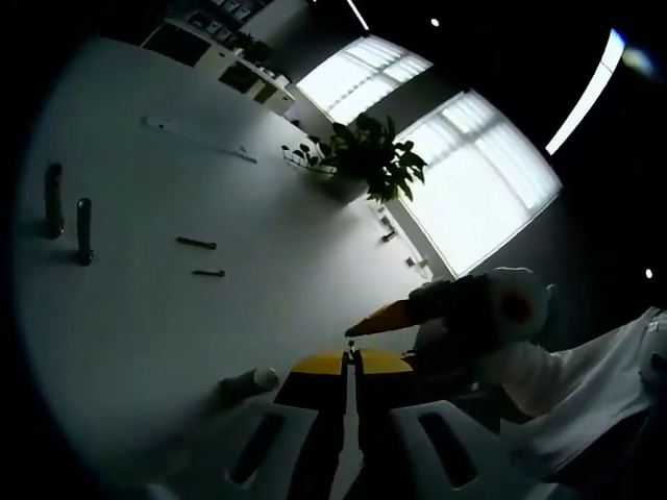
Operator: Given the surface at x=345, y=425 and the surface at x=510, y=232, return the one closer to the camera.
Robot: surface at x=345, y=425
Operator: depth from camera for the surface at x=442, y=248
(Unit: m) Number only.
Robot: 2.26
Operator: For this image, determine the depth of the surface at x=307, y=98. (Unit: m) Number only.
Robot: 2.93
